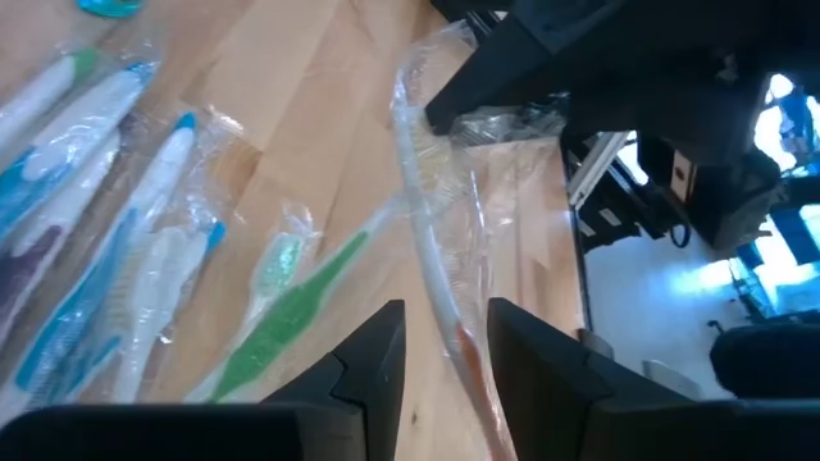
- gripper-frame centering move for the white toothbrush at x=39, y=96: left 0.136 m, up 0.052 m
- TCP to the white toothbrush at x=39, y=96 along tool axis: 0.049 m
